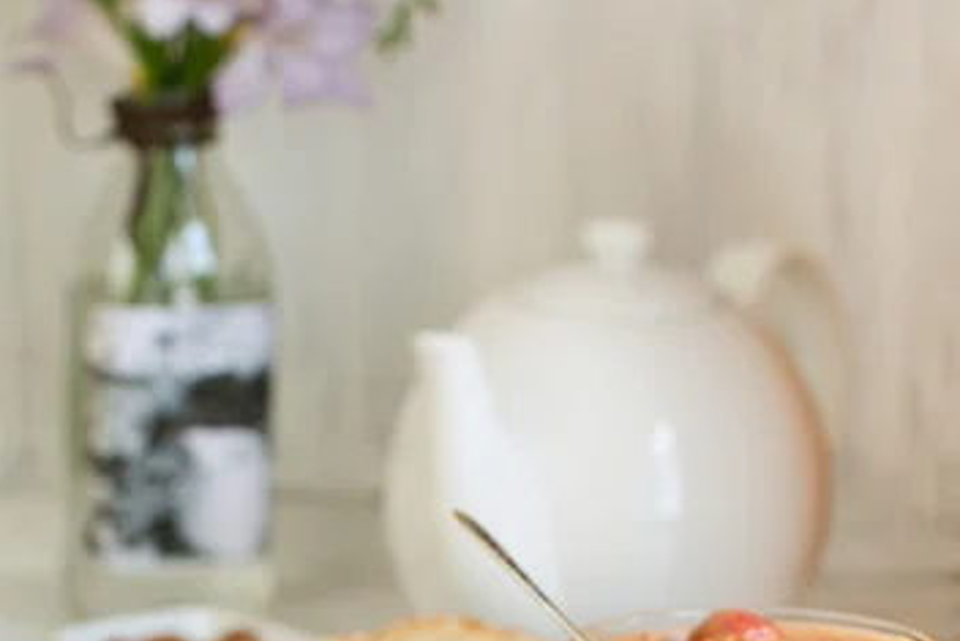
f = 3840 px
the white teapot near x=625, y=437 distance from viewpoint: 140 cm.
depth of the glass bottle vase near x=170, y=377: 147 cm.
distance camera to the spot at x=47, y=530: 166 cm.
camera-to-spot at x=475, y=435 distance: 139 cm.
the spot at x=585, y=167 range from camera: 166 cm.
